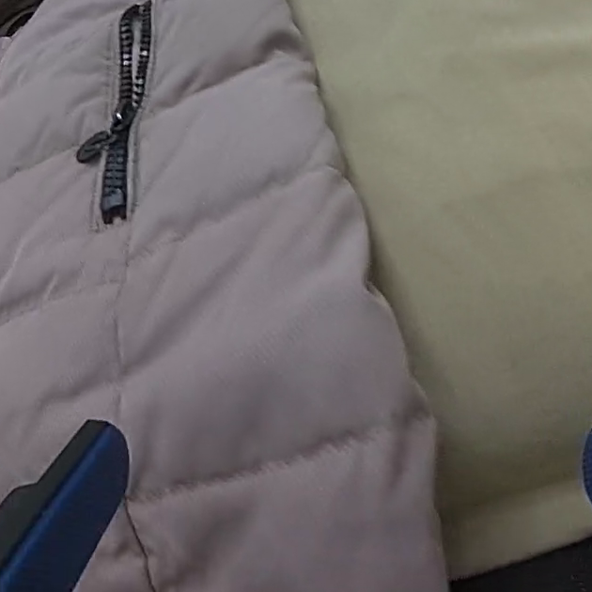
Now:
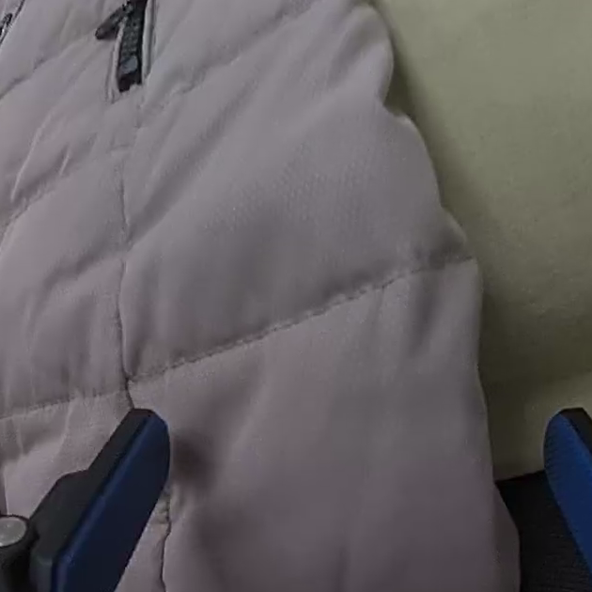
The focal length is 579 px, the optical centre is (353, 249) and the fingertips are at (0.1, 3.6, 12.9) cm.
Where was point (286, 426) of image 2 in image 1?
[281, 547]
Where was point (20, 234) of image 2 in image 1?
[3, 347]
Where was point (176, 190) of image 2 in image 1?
[172, 336]
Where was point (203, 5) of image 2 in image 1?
[191, 154]
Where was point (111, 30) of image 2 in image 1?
[93, 156]
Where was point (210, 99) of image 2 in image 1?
[203, 255]
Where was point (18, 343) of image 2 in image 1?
[6, 453]
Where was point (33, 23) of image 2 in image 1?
[6, 125]
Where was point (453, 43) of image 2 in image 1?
[420, 227]
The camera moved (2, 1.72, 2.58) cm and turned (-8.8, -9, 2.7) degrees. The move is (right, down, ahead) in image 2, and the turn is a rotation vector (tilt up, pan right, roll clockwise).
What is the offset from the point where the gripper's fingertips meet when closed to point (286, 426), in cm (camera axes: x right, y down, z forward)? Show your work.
Match in image 1: (281, 547)
Lens distortion: large, but it mostly cancels out here
With the camera's turn undone = (281, 547) rotated by (8.8, 9, -2.7) degrees = (385, 441)
Disparity in x = 385 - 286 = 99 px
Pixels from centre = 385 - 353 = 32 px
Depth = (focal length · move right - pixels from centre · move ahead) / disparity = (579 · 2 - 32 · 2.58) / 99 = (1158 - 82.56) / 99 = 1075.44 / 99 = 10.9 cm
Right of the camera ≈ -1.3 cm
Down from the camera ≈ 3.5 cm
From the fingertips = (right, down, depth) - fingertips = (-1.3, 3.5, 10.9) - (0.1, 3.6, 12.9) = (-1.4, -0.1, -2.0) cm
Between the fingers? yes
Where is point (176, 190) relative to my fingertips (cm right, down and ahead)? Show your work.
Match in image 1: (172, 336)
Lens distortion: small
With the camera's turn undone = (172, 336) rotated by (8.8, 9, -2.7) degrees = (272, 251)
Disparity in x = 272 - 176 = 96 px
Pixels from centre = 272 - 353 = -81 px
Depth = (focal length · move right - pixels from centre · move ahead) / disparity = (579 · 2 - (-81) · 2.58) / 96 = (1158 - (-208.98)) / 96 = 1366.98 / 96 = 14.2 cm
Right of the camera = (x - centre x) · depth / focal length = (176 - 353) · 14.2 / 579 = -4.3 cm
Down from the camera = (y - centre y) · depth / focal length = (190 - 249) · 14.2 / 579 = -1.4 cm
From the fingertips = (right, down, depth) - fingertips = (-4.3, -1.4, 14.2) - (0.1, 3.6, 12.9) = (-4.4, -5.0, 1.3) cm
Between the fingers? no
